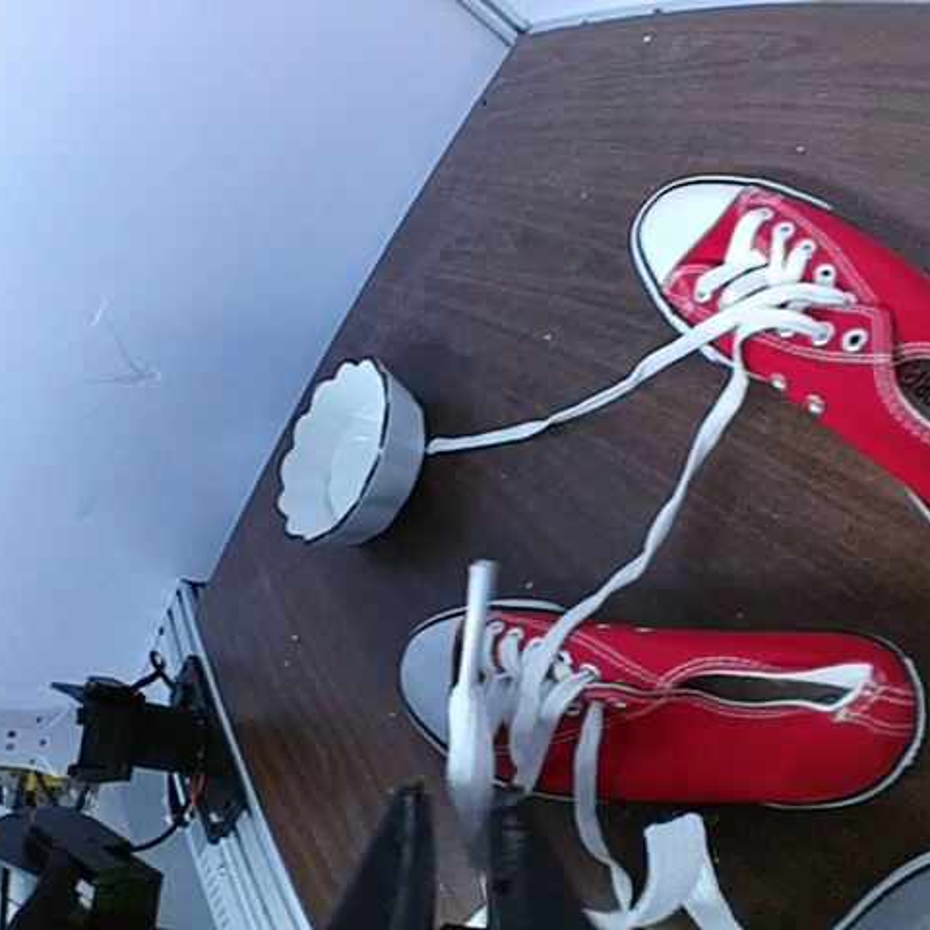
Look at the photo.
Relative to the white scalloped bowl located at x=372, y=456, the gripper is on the right.
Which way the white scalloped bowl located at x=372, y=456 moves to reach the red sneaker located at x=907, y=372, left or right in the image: right.
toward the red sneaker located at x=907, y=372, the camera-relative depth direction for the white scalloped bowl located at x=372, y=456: closer
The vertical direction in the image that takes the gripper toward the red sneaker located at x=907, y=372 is up.
